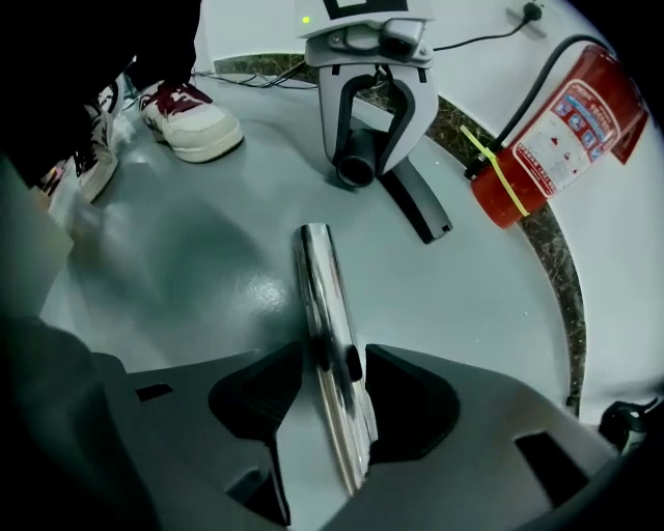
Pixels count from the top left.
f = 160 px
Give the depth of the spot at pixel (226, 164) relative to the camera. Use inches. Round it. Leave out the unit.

6

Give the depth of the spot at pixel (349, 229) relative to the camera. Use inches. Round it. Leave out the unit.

6

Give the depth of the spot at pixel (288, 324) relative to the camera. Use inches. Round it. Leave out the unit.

5

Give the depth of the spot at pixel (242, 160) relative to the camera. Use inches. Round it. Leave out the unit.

7

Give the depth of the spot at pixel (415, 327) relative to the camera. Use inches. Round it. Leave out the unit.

5

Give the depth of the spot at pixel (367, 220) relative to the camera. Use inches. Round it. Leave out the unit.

6

